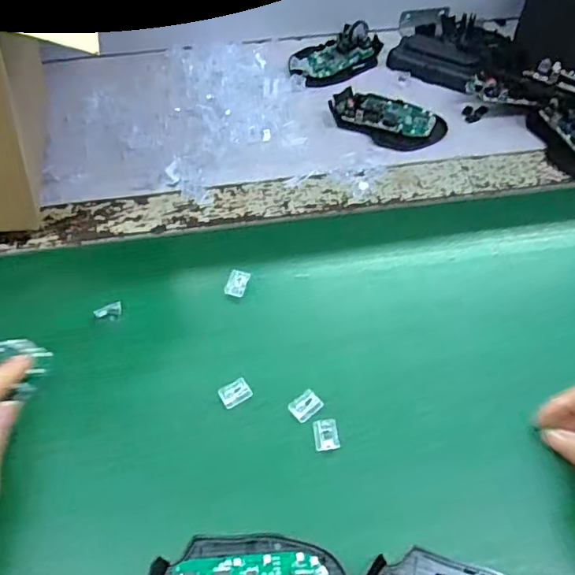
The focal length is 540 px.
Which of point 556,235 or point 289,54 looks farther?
point 289,54

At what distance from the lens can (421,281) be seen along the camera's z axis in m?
0.433

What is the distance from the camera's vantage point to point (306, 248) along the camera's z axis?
0.447 m

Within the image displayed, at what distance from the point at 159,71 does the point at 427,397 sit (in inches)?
17.49

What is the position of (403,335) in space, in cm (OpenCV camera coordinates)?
(8.9, 3.7, 41.2)

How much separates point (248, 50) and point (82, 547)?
0.511 meters

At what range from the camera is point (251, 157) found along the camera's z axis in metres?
0.508

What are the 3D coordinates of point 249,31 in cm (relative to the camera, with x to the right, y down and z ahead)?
(-7.4, -49.6, 104.3)

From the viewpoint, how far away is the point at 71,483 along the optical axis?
342mm

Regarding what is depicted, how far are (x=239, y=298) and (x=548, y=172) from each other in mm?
306

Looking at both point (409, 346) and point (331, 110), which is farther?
point (331, 110)

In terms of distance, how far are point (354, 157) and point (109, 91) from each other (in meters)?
0.273

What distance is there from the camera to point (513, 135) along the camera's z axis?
20.48 inches

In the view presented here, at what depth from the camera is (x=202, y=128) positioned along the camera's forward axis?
0.530 meters

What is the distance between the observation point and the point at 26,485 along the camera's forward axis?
13.40 inches

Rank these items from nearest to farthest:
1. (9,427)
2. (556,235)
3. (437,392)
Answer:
(9,427), (437,392), (556,235)

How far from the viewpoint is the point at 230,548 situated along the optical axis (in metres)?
0.322

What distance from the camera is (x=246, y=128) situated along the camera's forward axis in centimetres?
52.8

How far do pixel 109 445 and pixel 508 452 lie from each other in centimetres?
26.9

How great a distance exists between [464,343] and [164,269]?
245mm

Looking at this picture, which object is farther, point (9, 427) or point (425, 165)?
point (425, 165)

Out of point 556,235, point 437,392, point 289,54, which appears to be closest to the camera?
point 437,392

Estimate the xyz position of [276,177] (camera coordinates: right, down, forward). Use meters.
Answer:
(-0.010, -0.101, 0.495)
